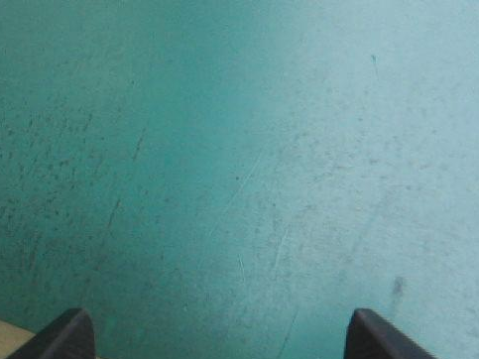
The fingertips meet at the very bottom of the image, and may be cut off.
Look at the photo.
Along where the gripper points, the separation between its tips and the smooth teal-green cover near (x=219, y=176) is 8.6 in.
